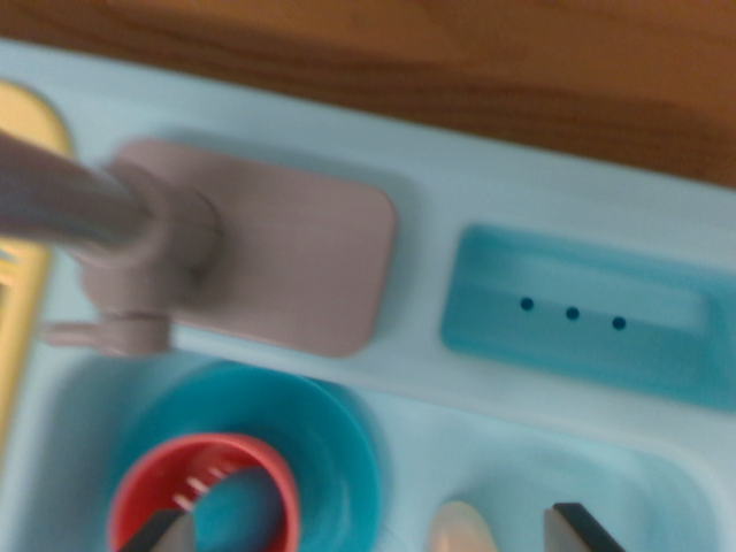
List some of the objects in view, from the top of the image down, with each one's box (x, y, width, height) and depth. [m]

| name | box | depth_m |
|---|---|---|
| light blue toy sink | [0, 41, 736, 511] | 0.247 |
| beige plastic toy | [0, 82, 71, 365] | 0.208 |
| gray toy faucet | [0, 135, 397, 221] | 0.155 |
| blue bowl | [113, 362, 268, 190] | 0.257 |
| red cup | [108, 434, 192, 118] | 0.239 |

